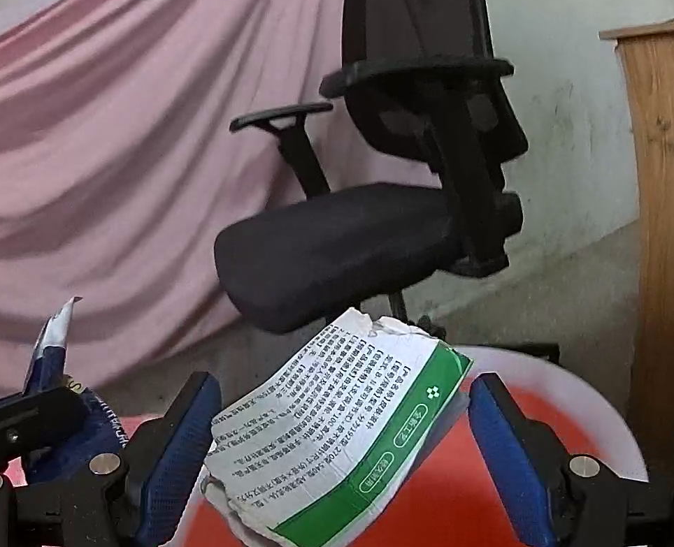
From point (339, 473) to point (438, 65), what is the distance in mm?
391

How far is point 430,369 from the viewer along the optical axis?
0.345 ft

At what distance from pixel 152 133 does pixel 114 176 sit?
0.135 m

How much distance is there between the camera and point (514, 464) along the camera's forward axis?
0.080 meters

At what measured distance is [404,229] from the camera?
0.532 metres

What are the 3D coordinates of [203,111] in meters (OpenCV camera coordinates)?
(-0.312, -0.379, 0.923)

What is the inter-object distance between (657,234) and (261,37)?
934 millimetres

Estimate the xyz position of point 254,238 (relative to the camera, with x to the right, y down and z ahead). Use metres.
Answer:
(-0.136, -0.058, 0.703)

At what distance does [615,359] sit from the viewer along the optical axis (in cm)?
87.6

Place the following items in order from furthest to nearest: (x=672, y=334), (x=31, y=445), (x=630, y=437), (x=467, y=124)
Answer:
(x=672, y=334) → (x=467, y=124) → (x=630, y=437) → (x=31, y=445)

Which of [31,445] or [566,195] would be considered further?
[566,195]

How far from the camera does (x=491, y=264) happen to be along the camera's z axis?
1.629ft

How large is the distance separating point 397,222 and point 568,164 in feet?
3.601

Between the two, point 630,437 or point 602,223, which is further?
point 602,223

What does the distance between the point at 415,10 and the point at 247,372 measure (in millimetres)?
985

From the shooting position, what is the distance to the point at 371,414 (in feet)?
0.336

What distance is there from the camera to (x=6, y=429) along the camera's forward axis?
0.094m

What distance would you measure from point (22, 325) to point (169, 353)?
405 mm

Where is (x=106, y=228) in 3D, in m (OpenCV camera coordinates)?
(-0.546, -0.106, 0.912)

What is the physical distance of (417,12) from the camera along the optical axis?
25.26 inches

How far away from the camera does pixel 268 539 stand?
0.282 ft

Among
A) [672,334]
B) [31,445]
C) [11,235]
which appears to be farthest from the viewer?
[11,235]

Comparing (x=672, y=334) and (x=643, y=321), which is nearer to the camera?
(x=672, y=334)
